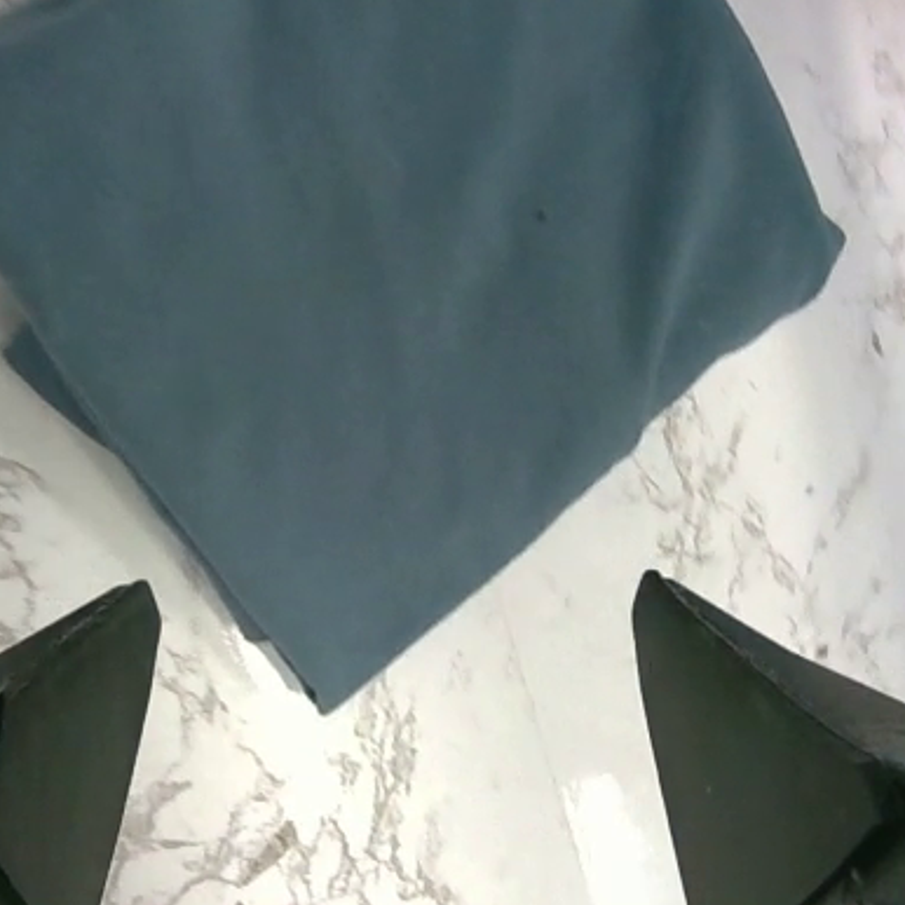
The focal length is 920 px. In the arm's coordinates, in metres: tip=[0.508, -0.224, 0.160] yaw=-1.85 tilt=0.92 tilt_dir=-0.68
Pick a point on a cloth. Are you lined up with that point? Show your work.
Cloth: pixel (369, 216)
Where the gripper would land if it went straight down: (203, 538)
Gap right in the picture ≈ 0.044 m
Gap up in the picture ≈ 0.087 m
Picture right, in the arm's axes = (cos(yaw), sin(yaw)) = (cos(-1.85), sin(-1.85)) = (-0.276, -0.961)
Picture up, in the arm's axes = (-sin(yaw), cos(yaw)) = (0.961, -0.276)
Move = gap right × picture right + gap up × picture up = 0.044 × (-0.276, -0.961) + 0.087 × (0.961, -0.276) = (0.071, -0.066) m
New position = tip + move = (0.508, -0.224) + (0.071, -0.066) = (0.579, -0.290) m
Distance to move = √(0.071² + (-0.066)²) = 0.097 m
Lined up (within 0.02 m)? 0.097 ≥ 0.02, so no
